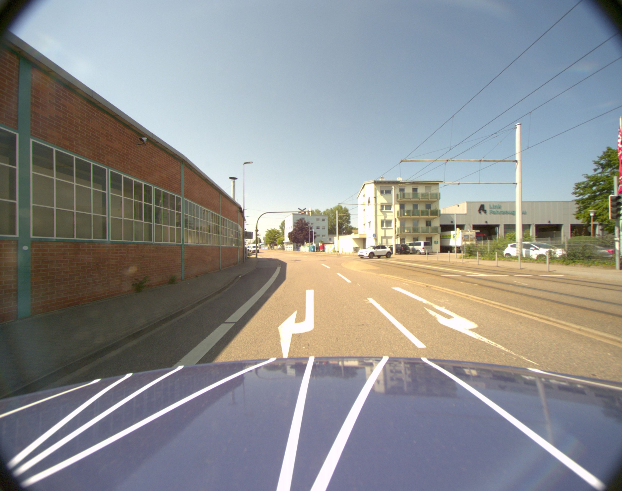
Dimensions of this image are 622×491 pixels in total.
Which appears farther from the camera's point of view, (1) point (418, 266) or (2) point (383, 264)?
(2) point (383, 264)

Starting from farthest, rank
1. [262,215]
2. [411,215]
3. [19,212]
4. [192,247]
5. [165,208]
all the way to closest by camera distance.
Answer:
[411,215]
[262,215]
[192,247]
[165,208]
[19,212]

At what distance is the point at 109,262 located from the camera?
594 centimetres

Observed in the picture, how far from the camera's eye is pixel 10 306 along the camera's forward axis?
13.2 ft

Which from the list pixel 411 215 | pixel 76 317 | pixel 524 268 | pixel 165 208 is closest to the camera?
pixel 76 317

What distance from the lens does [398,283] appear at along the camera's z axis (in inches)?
377

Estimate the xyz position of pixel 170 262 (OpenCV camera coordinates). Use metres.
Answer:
(-5.50, 0.57, 8.49)

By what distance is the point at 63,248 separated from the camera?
4.85 metres

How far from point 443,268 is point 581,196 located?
26866mm

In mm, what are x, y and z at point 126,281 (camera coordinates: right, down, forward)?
(-5509, 989, 6480)

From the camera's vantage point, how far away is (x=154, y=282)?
300 inches

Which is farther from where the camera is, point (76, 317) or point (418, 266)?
point (418, 266)

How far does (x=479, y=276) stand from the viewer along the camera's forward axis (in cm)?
1019

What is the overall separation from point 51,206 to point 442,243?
4349 centimetres

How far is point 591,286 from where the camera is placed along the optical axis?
775 centimetres

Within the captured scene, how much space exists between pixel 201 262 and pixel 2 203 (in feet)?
22.8

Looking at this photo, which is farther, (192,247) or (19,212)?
(192,247)

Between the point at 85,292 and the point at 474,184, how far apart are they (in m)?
20.3

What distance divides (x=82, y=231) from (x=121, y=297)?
80.7 inches

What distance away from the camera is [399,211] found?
34.9 m

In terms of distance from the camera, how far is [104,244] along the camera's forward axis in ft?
19.0

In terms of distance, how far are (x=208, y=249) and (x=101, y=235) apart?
6.64 m

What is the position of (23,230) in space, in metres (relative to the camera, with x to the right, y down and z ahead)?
(-5.52, -0.34, 4.17)
